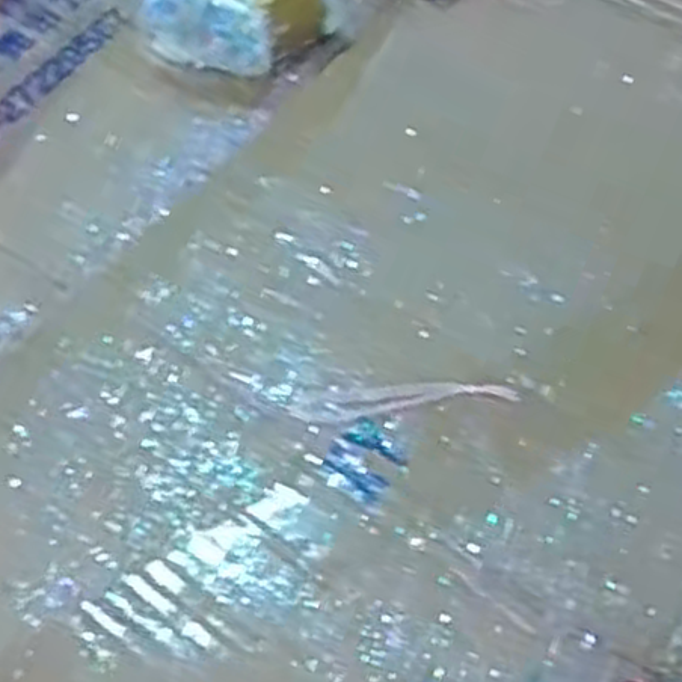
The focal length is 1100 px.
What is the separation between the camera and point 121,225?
47.3 centimetres

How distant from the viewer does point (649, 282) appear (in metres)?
0.435

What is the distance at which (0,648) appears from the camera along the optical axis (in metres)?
0.376

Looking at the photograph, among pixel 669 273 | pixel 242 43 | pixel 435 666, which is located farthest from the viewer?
pixel 242 43

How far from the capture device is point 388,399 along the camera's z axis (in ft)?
1.374

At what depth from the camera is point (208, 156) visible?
48.5 centimetres

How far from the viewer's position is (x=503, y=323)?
43.0 centimetres

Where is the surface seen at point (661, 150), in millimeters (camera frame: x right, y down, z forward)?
(139, -83, 468)

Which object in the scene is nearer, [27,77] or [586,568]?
[586,568]

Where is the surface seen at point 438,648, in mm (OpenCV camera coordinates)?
(32, 102, 367)

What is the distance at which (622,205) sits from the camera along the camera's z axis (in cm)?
45.5

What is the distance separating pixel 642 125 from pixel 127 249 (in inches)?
9.01

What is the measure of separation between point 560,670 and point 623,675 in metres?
0.021

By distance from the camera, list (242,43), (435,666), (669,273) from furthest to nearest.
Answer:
(242,43)
(669,273)
(435,666)

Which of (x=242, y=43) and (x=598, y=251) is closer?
(x=598, y=251)

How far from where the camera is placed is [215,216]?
467 millimetres

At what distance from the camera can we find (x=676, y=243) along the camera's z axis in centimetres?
44.5

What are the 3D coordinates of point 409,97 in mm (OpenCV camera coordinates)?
(31, -108, 487)

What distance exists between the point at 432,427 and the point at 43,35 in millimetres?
287

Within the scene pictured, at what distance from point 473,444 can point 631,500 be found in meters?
0.061

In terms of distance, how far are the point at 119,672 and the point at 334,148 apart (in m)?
0.231

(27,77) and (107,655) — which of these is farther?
(27,77)
